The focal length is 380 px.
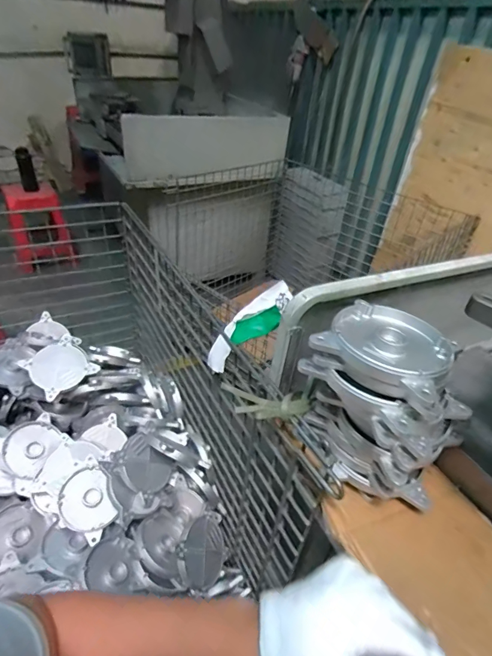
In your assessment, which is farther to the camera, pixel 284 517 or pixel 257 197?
pixel 257 197

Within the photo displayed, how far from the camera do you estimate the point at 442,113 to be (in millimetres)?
1555

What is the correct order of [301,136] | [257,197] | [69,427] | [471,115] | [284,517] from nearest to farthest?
[284,517] → [69,427] → [471,115] → [257,197] → [301,136]

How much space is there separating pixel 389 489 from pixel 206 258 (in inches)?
62.38

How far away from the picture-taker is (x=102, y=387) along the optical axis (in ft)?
3.427

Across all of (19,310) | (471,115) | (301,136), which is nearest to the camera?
(19,310)

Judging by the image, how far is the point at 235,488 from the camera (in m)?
0.821

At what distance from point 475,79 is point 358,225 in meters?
0.859

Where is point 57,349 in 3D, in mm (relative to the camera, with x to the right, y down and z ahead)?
(-514, 58, 1036)

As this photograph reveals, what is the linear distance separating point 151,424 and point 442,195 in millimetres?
1498

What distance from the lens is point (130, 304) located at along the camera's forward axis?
132.2 cm

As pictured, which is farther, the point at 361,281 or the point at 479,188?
the point at 479,188

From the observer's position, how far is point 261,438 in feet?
2.118

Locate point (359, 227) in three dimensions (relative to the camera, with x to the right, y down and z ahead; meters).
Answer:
(0.647, -0.576, 2.171)

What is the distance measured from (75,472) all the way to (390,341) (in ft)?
2.566

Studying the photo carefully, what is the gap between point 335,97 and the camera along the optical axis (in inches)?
85.17

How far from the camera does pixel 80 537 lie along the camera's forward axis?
0.811 m

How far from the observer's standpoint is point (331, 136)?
2267mm

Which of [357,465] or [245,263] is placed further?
[245,263]

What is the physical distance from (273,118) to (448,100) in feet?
2.739

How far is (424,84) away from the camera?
167.2cm

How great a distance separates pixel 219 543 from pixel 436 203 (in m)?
1.556

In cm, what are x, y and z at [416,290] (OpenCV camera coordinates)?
(29.6, -6.5, 66.0)
